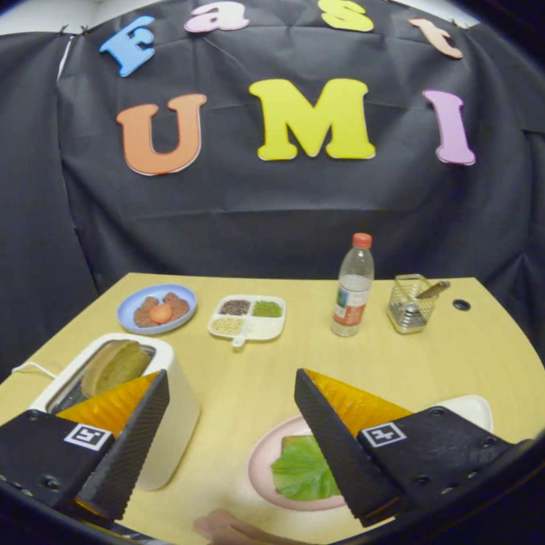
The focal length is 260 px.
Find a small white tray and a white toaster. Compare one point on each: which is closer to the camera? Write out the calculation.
Small white tray: at (262, 328), depth ≈ 51.8 cm
White toaster: at (169, 445), depth ≈ 21.4 cm
Depths: 21.4 < 51.8
Answer: white toaster
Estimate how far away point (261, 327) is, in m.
0.520
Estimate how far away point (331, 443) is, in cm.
7.6
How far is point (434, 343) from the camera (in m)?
0.403
